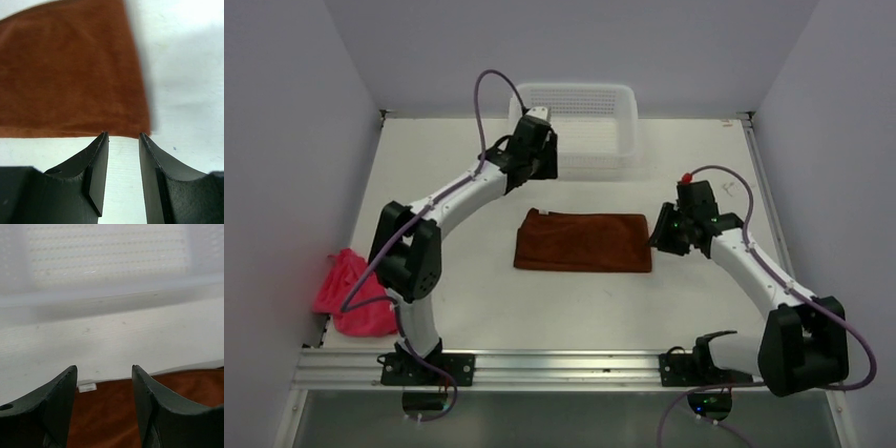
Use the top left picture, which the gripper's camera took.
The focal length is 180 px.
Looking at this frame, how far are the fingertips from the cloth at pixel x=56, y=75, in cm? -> 12.9 centimeters
